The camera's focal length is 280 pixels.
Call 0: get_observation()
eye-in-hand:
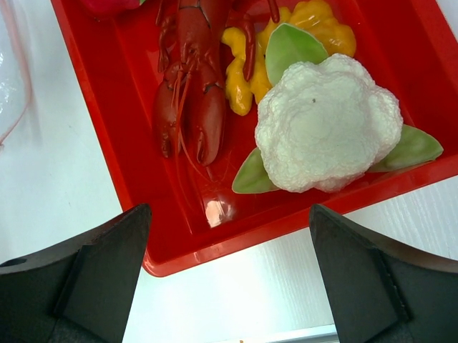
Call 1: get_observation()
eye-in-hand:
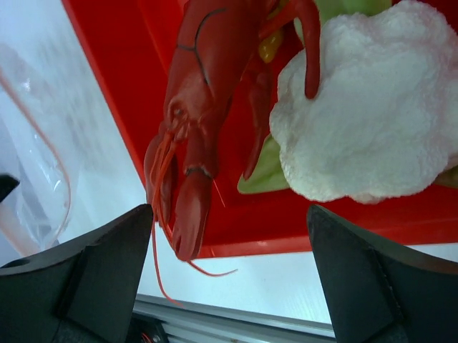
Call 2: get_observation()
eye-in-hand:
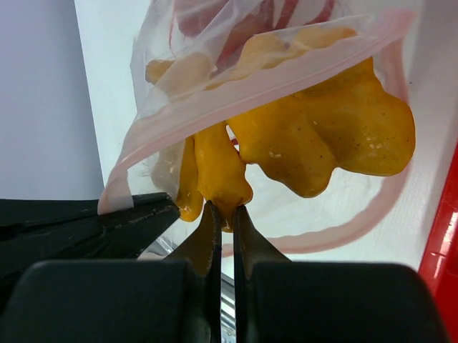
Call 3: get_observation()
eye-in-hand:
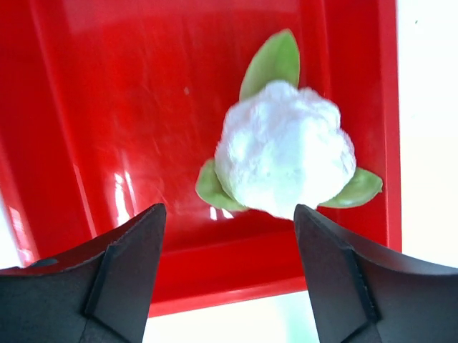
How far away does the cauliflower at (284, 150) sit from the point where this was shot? 7.9 inches.
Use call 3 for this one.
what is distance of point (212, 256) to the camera 10.6 inches.
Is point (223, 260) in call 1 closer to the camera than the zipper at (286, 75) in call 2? No.
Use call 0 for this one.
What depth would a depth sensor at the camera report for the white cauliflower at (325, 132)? 7.8 inches.
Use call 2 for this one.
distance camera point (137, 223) 5.1 inches.
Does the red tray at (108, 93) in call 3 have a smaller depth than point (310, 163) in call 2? No.
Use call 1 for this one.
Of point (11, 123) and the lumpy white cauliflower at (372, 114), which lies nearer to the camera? The lumpy white cauliflower at (372, 114).
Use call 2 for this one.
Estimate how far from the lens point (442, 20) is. 8.0 inches.
